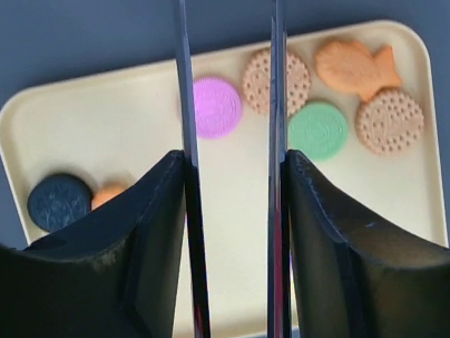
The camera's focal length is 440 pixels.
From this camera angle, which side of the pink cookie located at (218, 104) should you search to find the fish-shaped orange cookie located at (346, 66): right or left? right
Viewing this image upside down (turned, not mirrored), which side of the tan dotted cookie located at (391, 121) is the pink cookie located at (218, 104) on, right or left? right
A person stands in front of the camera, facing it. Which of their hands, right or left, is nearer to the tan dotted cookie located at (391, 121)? left
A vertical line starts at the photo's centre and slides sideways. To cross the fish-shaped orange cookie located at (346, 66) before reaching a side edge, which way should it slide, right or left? right
